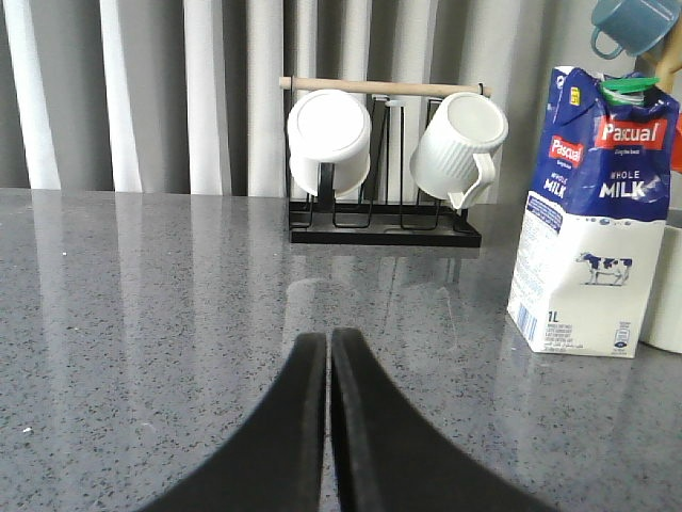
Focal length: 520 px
the cup seen at (451, 164), width
=> Around 8.4 centimeters, I'd say.
How much does the cup seen at (451, 164) measure along its longest side?
=> 11.8 centimeters, roughly.
